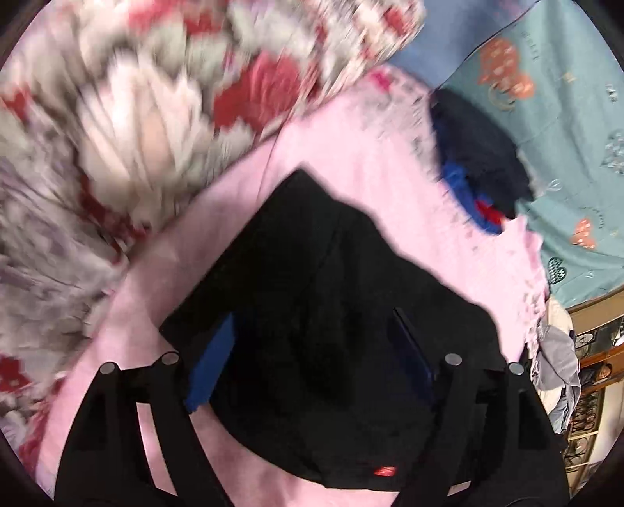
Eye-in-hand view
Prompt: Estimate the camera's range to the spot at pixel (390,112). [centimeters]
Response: 29 cm

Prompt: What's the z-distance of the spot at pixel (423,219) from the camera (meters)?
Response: 0.26 m

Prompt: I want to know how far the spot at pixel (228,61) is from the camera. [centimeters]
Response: 8 cm

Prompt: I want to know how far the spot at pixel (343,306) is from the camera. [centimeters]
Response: 17 cm

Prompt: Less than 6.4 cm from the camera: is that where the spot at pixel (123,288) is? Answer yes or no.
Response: no

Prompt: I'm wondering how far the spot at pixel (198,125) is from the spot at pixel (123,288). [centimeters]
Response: 10 cm

